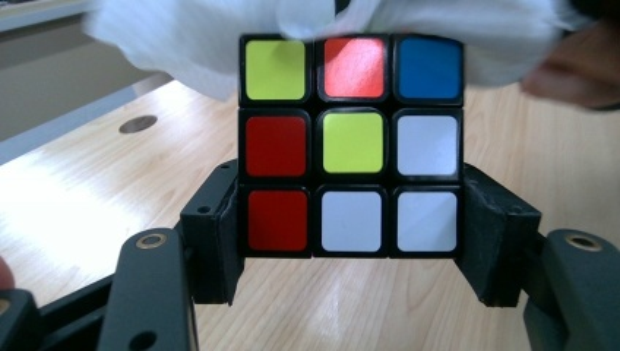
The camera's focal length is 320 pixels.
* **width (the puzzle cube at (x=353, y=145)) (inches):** 2
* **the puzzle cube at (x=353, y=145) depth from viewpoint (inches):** 3
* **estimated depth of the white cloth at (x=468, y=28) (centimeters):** 8
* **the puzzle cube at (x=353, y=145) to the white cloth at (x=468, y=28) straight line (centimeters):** 4
